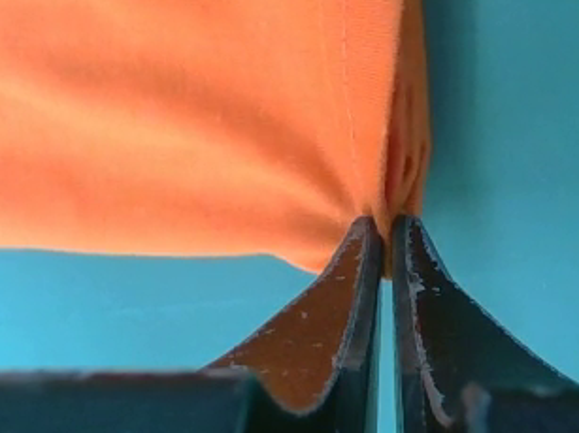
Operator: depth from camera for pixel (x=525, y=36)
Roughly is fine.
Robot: About 14 cm
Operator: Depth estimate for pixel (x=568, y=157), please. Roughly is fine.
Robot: About 15 cm
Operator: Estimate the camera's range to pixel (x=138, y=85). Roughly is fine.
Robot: About 15 cm
